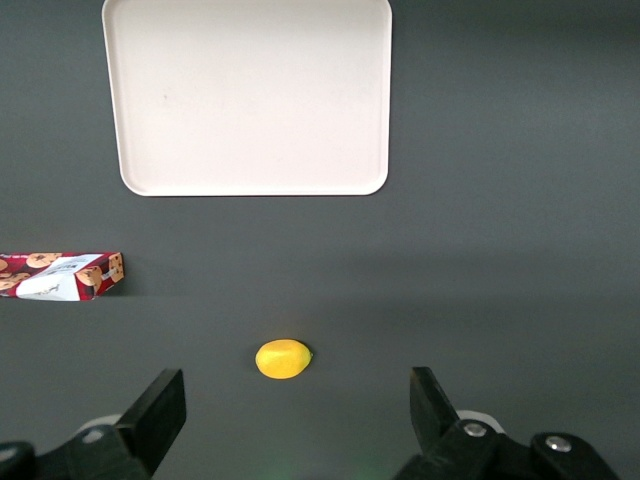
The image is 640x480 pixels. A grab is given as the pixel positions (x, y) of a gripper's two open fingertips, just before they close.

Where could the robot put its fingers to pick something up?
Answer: [[285, 328], [288, 380]]

